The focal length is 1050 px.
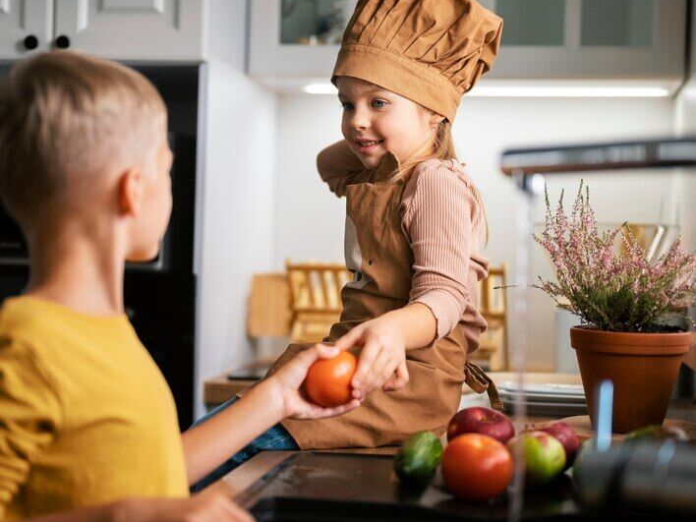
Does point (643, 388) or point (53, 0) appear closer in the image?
point (643, 388)

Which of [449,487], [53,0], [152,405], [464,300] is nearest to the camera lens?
[152,405]

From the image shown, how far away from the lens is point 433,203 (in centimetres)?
138

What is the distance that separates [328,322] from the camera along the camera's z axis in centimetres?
277

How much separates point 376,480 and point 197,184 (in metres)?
1.36

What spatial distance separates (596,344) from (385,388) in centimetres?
37

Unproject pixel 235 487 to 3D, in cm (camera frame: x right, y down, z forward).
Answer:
(-11, 23, 104)

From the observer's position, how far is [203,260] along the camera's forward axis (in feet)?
7.73

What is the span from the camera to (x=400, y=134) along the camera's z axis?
1.52 metres

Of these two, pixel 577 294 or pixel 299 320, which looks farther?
pixel 299 320

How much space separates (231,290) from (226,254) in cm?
10

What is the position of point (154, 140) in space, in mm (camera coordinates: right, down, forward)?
(-167, -104, 900)

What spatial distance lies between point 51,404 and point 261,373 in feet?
6.05

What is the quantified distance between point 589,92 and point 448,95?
128 cm

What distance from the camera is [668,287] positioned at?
1425mm

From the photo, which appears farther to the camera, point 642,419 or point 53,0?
point 53,0

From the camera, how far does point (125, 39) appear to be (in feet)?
7.81

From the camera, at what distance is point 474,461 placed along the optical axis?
1015 millimetres

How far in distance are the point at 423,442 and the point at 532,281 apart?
182 cm

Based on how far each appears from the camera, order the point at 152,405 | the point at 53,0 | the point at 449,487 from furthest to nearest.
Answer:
the point at 53,0 > the point at 449,487 > the point at 152,405

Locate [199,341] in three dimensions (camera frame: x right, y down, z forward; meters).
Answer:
(-0.33, 0.18, 2.34)

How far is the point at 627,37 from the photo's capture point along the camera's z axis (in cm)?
254

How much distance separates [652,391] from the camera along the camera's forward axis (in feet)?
4.60
